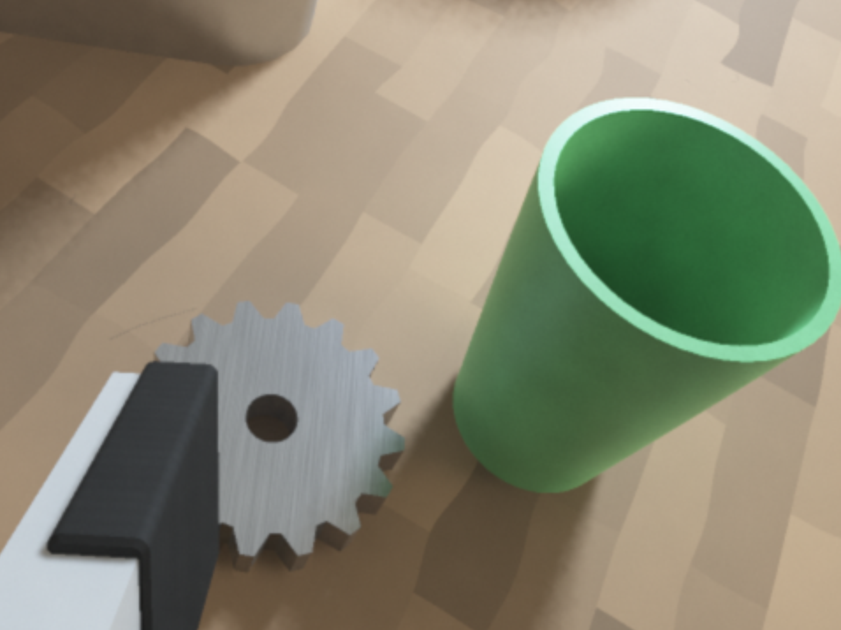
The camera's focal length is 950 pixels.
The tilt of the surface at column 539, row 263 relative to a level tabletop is 85 deg.
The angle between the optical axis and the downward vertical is 35 deg.
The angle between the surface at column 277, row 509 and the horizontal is 0 deg.
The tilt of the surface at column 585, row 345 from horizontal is 84 deg.
